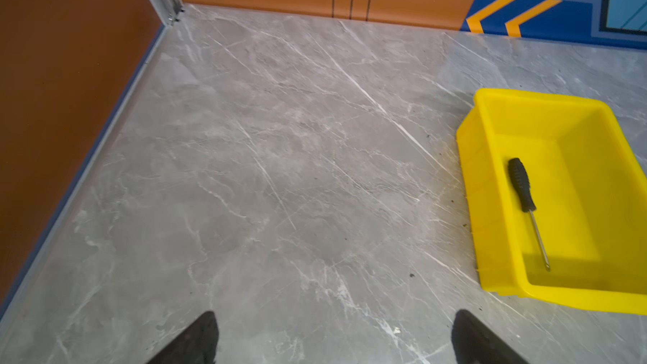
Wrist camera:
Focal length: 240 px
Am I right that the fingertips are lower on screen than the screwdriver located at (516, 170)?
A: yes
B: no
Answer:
A
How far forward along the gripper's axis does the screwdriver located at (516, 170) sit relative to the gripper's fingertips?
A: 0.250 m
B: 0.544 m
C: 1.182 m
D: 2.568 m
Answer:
A
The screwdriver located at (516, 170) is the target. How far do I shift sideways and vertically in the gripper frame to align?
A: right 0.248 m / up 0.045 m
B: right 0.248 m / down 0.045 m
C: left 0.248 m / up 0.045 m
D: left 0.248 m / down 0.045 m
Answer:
B
